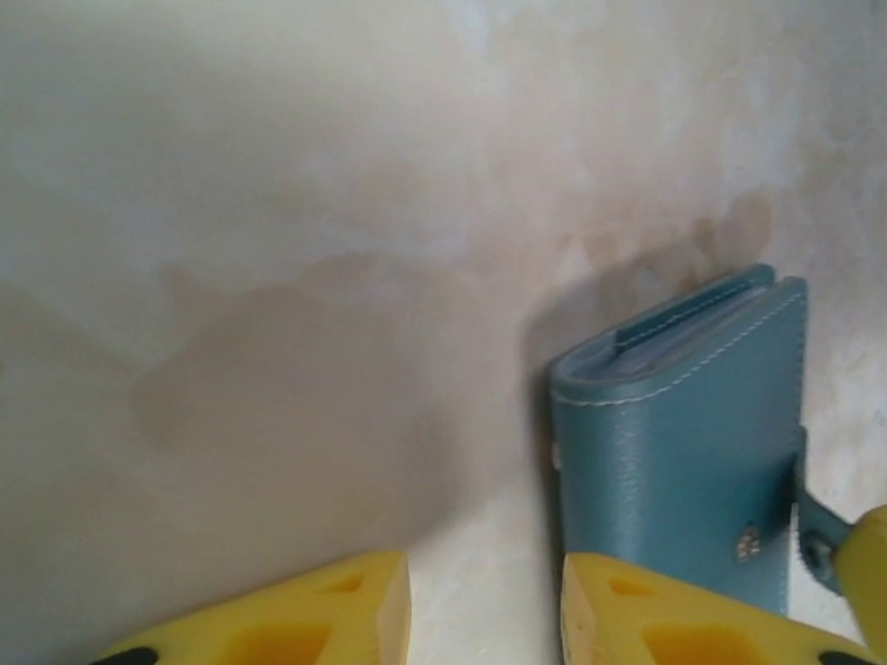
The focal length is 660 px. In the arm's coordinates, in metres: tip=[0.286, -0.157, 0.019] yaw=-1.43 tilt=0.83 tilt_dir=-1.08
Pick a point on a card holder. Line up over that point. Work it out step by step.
Card holder: at (676, 407)
Where the gripper would land: (438, 556)
Gap right in the picture ≈ 0.034 m
Gap up in the picture ≈ 0.020 m
Picture right, in the arm's axes = (cos(yaw), sin(yaw)) = (cos(-1.43), sin(-1.43)) = (0.140, -0.990)
Picture up, in the arm's axes = (-sin(yaw), cos(yaw)) = (0.990, 0.140)
Move = gap right × picture right + gap up × picture up = 0.034 × (0.140, -0.990) + 0.020 × (0.990, 0.140) = (0.025, -0.031) m
New position = tip + move = (0.286, -0.157) + (0.025, -0.031) = (0.311, -0.188) m
Distance to move = √(0.025² + (-0.031)²) = 0.040 m
Lined up to begin with (within 0.02 m)? 0.040 ≥ 0.02, so no
